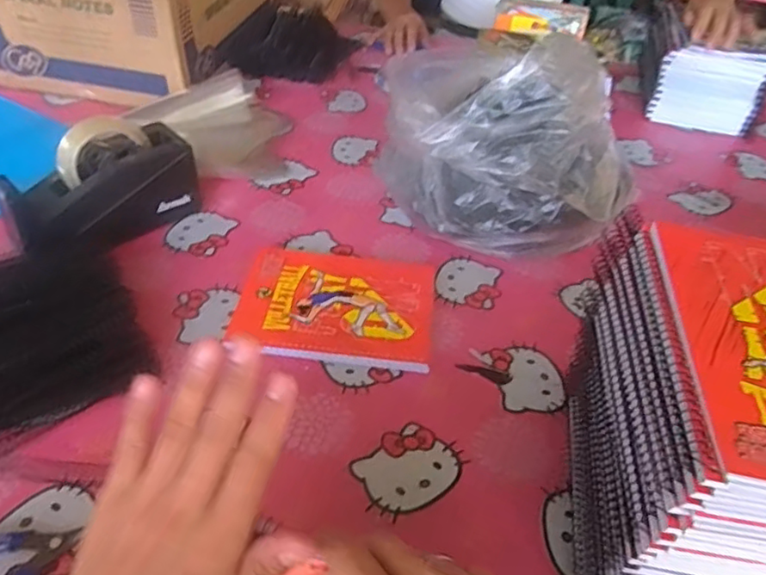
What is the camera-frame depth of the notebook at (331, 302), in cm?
63.5
